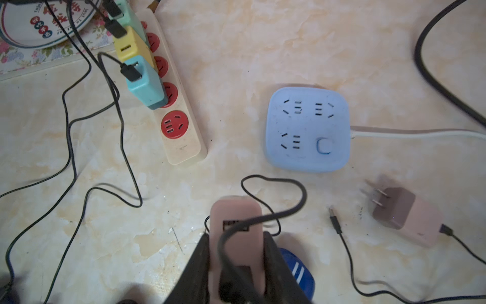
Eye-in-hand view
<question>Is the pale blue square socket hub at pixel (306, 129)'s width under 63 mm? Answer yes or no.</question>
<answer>No.</answer>
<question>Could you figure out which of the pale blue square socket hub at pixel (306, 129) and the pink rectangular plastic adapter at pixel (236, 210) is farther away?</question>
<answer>The pale blue square socket hub.</answer>
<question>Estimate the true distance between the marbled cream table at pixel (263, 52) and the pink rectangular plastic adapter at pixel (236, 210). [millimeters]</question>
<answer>About 261 mm.</answer>
